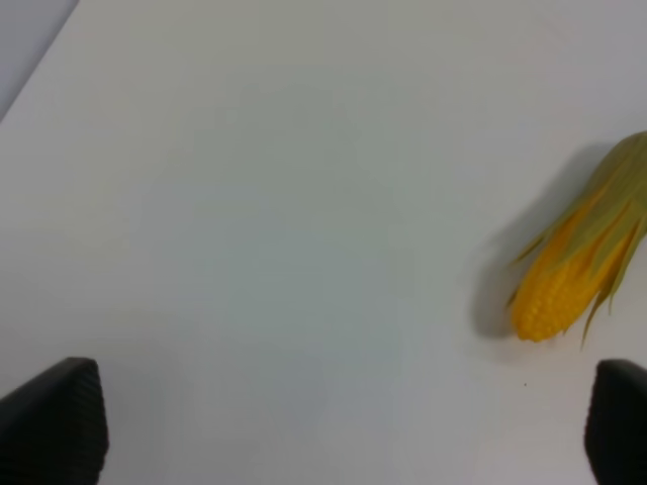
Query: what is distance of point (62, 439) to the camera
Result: 0.106 meters
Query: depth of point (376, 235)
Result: 0.430 meters
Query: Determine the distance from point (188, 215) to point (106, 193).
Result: 0.059 meters
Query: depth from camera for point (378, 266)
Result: 0.419 meters
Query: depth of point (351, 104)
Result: 0.473 meters
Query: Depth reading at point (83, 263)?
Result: 0.405 meters
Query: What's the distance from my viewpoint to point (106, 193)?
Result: 0.429 meters
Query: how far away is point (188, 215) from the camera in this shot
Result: 0.427 meters
